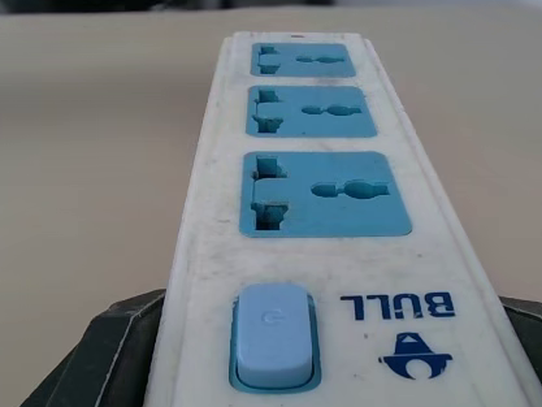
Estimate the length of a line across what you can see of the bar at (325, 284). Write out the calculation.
True size ≈ 5.3 cm
Edge pixels: (176, 254), (509, 321)
Size in pixels = √((509 − 176)² + (321 − 254)²) = 340 px
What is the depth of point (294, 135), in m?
0.123
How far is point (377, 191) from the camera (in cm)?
10.7
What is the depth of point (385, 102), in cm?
14.1
